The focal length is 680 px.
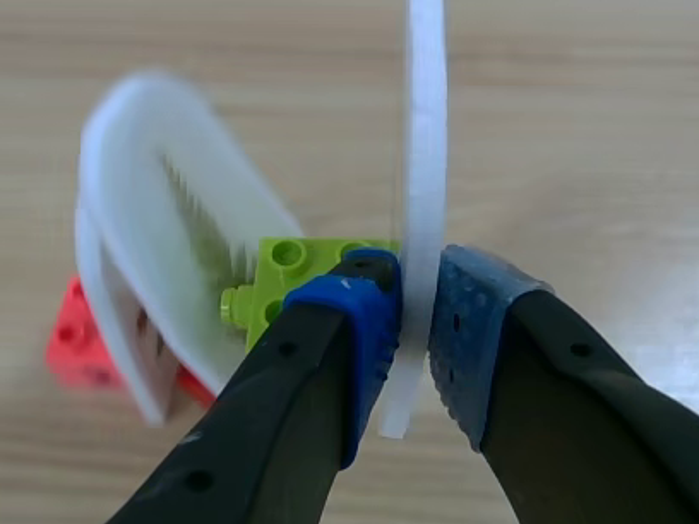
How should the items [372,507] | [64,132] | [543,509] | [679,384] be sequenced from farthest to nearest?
[64,132] > [679,384] > [372,507] > [543,509]

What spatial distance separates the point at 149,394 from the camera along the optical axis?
0.204m

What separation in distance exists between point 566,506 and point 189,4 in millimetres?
304

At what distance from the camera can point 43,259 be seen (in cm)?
25.0

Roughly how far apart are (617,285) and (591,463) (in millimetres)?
163

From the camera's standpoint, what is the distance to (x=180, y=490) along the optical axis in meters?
0.081

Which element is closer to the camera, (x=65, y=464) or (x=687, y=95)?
(x=65, y=464)

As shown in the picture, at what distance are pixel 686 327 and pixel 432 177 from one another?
0.503ft

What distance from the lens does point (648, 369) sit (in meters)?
0.228

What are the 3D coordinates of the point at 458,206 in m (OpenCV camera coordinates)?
(0.043, -0.022, 0.266)

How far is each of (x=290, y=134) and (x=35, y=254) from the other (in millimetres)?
111

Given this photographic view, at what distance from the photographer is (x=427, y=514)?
0.660ft

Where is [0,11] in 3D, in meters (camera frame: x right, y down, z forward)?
(-0.171, -0.123, 0.329)

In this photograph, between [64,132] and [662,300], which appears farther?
[64,132]

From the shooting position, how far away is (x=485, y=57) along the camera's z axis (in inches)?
12.40

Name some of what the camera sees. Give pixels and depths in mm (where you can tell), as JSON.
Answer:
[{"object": "leaf", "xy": [158, 228]}, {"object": "thin white plastic card", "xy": [424, 134], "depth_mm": 130}, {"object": "lime-green toy brick", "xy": [278, 274], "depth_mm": 196}, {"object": "red toy brick", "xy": [77, 338], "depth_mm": 211}]

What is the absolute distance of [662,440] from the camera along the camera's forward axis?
87mm

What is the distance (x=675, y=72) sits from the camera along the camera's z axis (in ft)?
1.022
